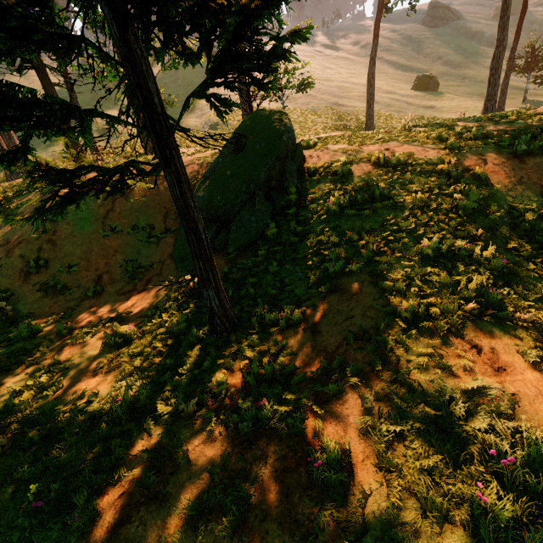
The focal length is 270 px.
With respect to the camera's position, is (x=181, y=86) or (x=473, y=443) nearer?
(x=473, y=443)

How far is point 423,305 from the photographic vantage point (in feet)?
16.5

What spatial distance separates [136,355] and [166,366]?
1130 millimetres

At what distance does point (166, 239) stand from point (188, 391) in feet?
23.9

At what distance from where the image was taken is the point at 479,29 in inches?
2731

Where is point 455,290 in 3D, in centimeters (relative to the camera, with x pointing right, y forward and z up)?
(362, 536, -38)

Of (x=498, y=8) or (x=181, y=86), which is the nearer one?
(x=181, y=86)

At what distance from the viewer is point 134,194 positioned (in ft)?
37.3

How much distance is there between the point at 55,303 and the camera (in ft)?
32.0

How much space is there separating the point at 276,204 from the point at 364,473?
25.4ft

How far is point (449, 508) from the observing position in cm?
259

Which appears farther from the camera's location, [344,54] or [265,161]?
[344,54]

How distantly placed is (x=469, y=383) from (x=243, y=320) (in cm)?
455

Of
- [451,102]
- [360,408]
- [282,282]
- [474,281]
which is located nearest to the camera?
[360,408]

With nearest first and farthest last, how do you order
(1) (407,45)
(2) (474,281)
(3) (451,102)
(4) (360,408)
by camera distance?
1. (4) (360,408)
2. (2) (474,281)
3. (3) (451,102)
4. (1) (407,45)

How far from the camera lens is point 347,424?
3699 millimetres

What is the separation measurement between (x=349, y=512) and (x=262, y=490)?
1.03 meters

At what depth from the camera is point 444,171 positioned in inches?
327

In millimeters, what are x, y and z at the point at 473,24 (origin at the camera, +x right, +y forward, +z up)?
(53802, 72188, 65758)

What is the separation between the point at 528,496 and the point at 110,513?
4439 millimetres

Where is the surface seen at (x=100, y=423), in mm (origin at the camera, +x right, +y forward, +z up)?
(-2794, 4438, -2489)

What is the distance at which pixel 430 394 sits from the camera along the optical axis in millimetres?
3771

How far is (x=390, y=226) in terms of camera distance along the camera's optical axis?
6.99 meters
